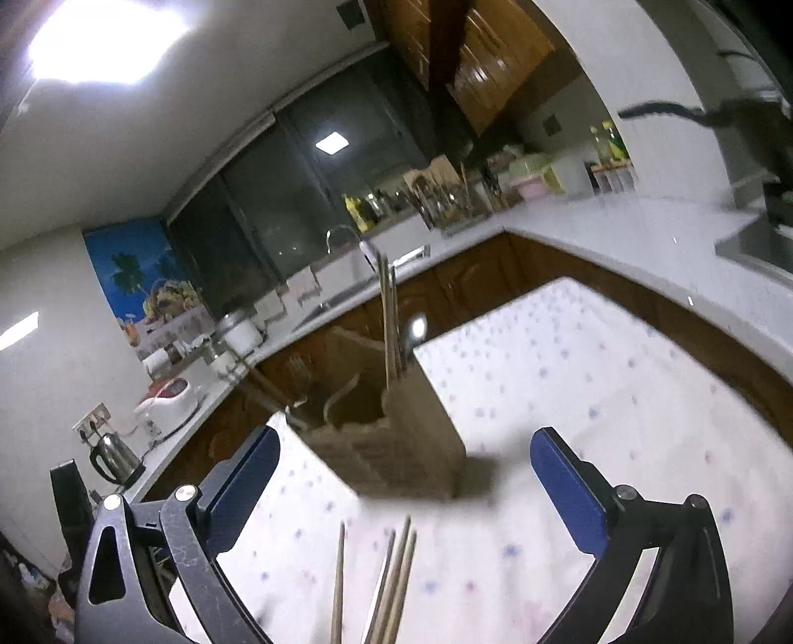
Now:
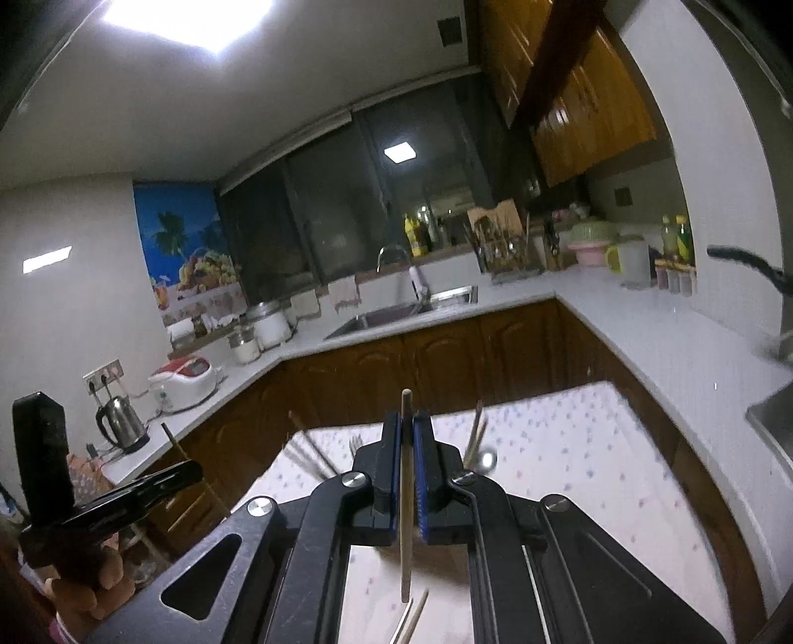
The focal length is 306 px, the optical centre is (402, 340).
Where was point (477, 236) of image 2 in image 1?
[417, 196]
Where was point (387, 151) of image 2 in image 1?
[319, 145]
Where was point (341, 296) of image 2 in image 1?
[302, 289]
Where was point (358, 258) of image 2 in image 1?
[311, 253]
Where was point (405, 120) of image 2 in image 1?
[327, 109]
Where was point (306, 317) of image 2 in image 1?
[273, 319]
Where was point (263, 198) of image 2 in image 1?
[208, 217]
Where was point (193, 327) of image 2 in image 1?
[167, 355]
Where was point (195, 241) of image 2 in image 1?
[152, 275]
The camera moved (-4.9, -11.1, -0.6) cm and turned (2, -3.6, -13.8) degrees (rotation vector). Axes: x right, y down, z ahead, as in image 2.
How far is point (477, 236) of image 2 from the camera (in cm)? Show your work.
In image 1: (417, 196)
Lens distortion: too large to triangulate
Depth by eye ≈ 149.3 cm
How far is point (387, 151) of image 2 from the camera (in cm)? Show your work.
In image 1: (319, 145)
Lens distortion: too large to triangulate
Depth by eye ≈ 176.6 cm
